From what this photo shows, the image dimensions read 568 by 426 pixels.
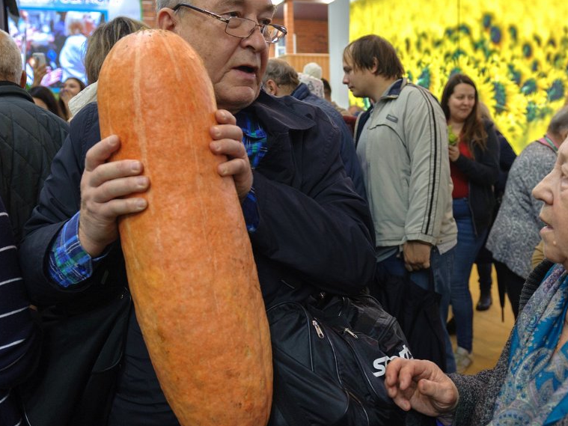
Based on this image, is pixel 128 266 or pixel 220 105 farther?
pixel 220 105

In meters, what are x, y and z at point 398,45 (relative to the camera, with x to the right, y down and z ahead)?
(1.57, -2.29, 8.03)

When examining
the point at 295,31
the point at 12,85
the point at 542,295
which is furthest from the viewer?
the point at 295,31

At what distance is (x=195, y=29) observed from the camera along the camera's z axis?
1261 millimetres

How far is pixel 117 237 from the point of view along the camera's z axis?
105cm

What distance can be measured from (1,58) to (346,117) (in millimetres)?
2669

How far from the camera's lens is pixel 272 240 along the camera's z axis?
3.72 feet

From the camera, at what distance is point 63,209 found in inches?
49.3

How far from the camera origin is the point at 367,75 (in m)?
3.19

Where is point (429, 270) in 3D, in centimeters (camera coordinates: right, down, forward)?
(75, 29, 305)

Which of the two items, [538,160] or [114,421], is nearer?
[114,421]

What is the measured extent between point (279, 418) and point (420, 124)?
83.4 inches

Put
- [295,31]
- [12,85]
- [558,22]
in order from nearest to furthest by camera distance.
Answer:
1. [12,85]
2. [558,22]
3. [295,31]

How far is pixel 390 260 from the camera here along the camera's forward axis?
305 centimetres

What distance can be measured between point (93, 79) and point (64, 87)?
380 centimetres

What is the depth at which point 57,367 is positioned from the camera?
1284 mm

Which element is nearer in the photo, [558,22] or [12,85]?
[12,85]

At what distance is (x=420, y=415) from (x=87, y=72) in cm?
184

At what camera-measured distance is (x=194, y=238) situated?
0.91 metres

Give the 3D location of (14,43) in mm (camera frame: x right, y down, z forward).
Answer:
(-1085, -687, 2448)

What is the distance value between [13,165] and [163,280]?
4.72ft

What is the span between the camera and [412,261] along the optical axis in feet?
9.66

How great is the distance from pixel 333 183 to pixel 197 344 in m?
0.55
